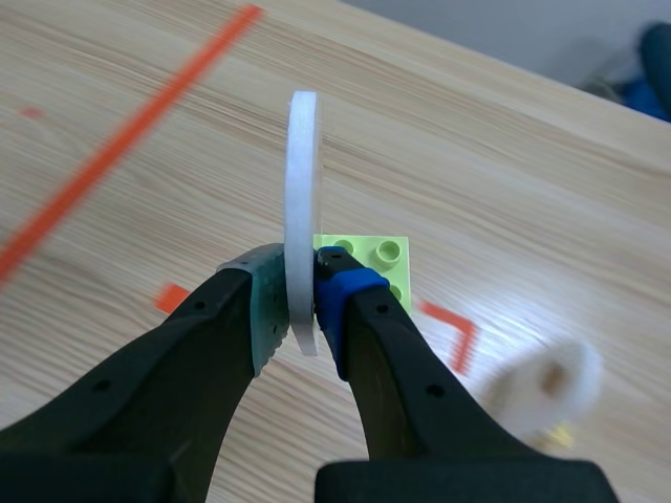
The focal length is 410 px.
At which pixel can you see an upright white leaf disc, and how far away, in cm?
(303, 188), 9.5 cm

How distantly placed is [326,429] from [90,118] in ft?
0.979

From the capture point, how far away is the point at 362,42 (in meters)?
0.423

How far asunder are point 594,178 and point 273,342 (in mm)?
389

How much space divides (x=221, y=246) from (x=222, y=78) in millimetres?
171

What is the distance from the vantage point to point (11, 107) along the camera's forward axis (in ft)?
1.044

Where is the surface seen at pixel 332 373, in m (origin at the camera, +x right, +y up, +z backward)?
(-0.006, -0.081, -0.269)

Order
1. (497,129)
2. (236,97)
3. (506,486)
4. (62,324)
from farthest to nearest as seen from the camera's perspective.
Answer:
1. (497,129)
2. (236,97)
3. (62,324)
4. (506,486)

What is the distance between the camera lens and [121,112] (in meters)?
0.333

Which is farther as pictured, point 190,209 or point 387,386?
point 190,209

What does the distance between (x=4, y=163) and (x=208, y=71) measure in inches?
6.92

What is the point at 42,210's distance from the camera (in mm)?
285

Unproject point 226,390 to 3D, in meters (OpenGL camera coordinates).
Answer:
(-0.026, -0.032, -0.093)

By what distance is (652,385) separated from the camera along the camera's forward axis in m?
0.303

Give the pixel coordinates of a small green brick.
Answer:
(384, 262)

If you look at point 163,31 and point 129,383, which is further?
point 163,31

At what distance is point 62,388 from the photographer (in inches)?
9.39

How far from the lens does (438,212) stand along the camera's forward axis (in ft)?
1.120

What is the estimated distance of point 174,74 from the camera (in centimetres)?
36.1
